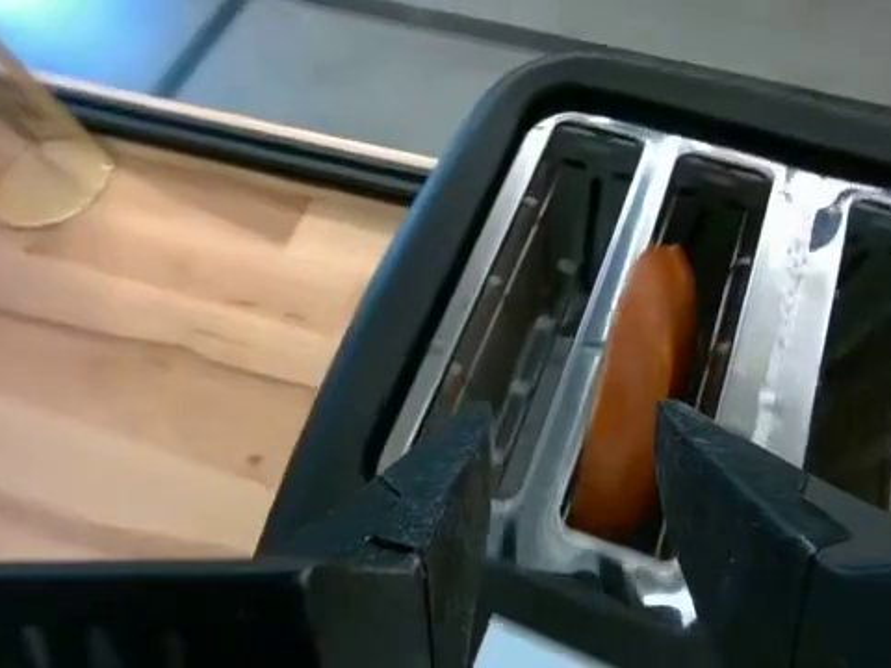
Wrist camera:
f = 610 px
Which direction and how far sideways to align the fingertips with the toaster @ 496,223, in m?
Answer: left by 0.021 metres
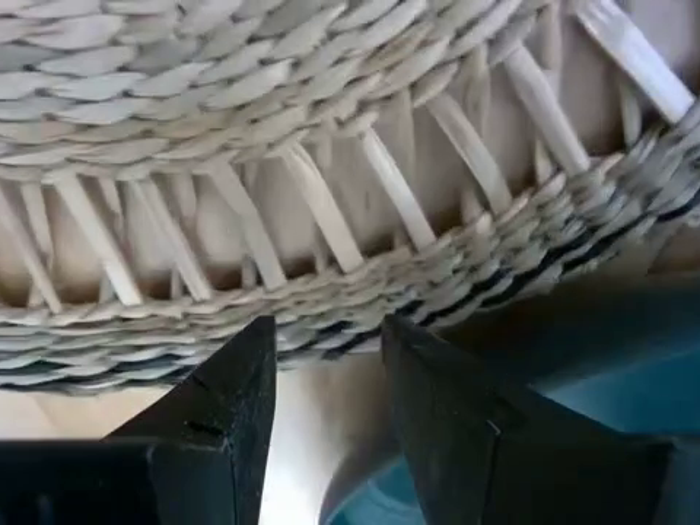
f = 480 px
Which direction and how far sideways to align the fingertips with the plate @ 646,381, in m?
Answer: right by 0.104 metres
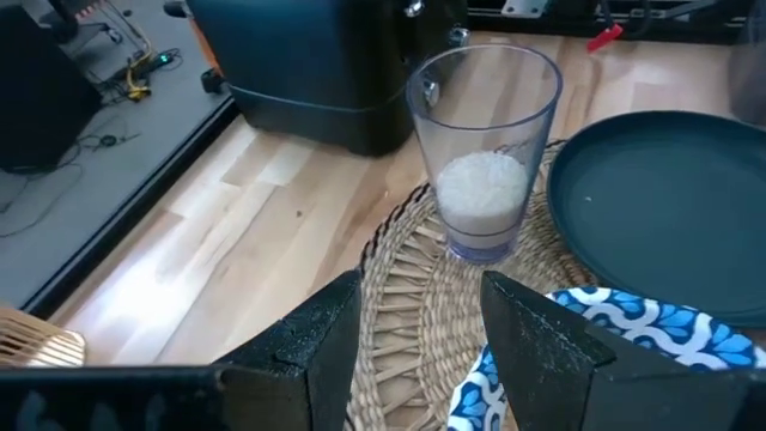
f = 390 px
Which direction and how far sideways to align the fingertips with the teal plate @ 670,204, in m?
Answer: right by 0.215 metres
